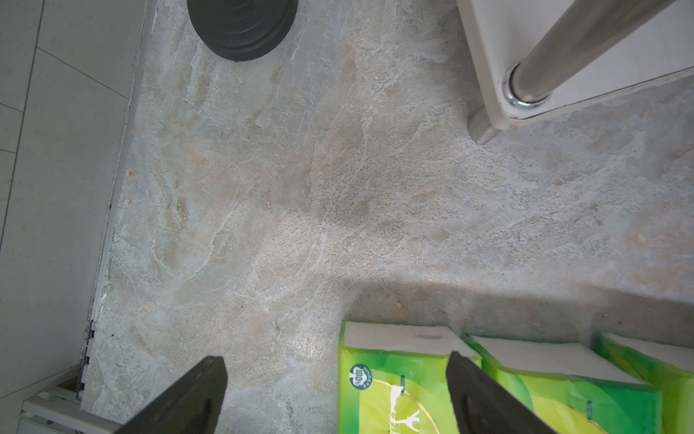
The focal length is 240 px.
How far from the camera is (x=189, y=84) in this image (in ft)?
0.832

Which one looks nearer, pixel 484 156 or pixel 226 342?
pixel 484 156

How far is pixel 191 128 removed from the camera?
0.828 feet

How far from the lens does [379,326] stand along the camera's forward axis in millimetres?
213

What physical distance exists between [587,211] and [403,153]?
162mm

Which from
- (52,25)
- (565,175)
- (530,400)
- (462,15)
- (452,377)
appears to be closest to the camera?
(452,377)

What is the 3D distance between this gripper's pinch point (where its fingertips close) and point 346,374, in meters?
0.084

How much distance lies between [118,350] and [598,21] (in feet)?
1.400

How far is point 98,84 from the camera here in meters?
0.269

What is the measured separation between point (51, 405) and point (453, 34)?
1.803 ft

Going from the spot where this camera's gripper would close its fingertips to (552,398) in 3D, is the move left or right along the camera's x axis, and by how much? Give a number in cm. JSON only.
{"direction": "right", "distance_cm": 13.3}

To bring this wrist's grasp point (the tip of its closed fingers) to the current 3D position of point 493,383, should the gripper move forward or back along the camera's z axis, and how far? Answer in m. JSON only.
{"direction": "back", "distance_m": 0.020}

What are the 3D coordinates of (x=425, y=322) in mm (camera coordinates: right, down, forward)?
(80, 82, 222)

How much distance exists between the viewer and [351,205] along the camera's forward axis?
0.232 meters

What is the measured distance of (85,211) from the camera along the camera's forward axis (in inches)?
10.97

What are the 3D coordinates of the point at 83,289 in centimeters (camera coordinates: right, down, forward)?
(-30.7, 7.0, 29.2)

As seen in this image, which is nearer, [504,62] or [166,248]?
[504,62]

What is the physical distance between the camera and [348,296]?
0.756 ft

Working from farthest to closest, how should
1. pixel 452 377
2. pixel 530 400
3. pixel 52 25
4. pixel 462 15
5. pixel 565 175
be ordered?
pixel 52 25 > pixel 565 175 > pixel 462 15 > pixel 530 400 > pixel 452 377

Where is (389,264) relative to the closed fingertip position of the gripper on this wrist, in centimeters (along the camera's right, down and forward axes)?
(4.8, -1.6, 13.1)

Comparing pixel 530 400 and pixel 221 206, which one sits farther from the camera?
pixel 221 206

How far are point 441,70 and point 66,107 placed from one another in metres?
0.376

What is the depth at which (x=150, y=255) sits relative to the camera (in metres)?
0.255

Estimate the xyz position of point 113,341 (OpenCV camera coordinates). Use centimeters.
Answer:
(-23.8, 11.5, 25.7)

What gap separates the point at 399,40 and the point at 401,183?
127 millimetres

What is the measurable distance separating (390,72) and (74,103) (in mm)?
327

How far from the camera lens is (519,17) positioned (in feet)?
0.517
